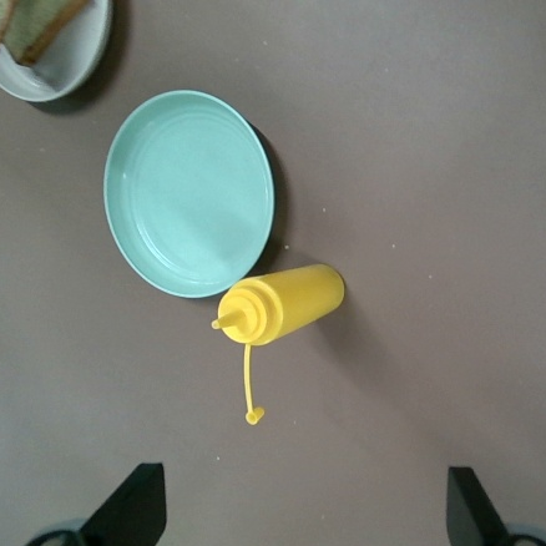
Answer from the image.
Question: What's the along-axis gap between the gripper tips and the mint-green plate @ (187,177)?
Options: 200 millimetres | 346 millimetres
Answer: 346 millimetres

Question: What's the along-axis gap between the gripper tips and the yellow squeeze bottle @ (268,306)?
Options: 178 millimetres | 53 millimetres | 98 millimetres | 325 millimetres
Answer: 178 millimetres

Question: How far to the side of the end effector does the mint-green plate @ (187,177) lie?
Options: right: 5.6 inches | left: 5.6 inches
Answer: left: 5.6 inches

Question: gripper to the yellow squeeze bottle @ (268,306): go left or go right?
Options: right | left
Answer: left

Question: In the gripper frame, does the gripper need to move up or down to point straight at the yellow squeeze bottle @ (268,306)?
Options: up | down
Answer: up

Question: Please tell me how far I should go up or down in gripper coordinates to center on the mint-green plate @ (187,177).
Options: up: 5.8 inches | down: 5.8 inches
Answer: up: 5.8 inches

